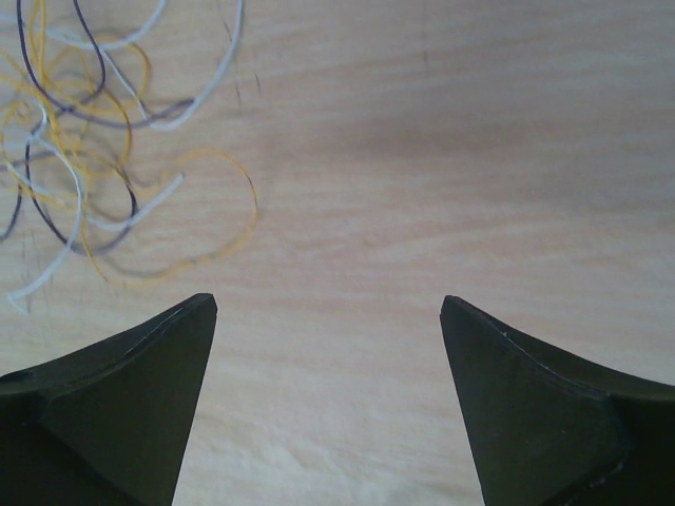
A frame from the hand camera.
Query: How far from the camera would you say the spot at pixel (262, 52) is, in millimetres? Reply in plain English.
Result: The range from the camera to the spot at pixel (262, 52) is 218 mm.
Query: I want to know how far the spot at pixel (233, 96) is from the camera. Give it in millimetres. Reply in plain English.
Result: The spot at pixel (233, 96) lies at roughly 225 mm from the camera.
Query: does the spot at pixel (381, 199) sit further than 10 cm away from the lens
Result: yes
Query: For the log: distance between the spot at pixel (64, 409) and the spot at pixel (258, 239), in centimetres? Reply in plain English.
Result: Between the spot at pixel (64, 409) and the spot at pixel (258, 239), the distance is 16.6 cm.
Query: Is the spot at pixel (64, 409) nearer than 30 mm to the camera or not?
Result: no
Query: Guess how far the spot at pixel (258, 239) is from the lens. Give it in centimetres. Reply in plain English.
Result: The estimated depth of the spot at pixel (258, 239) from the camera is 22.9 cm.
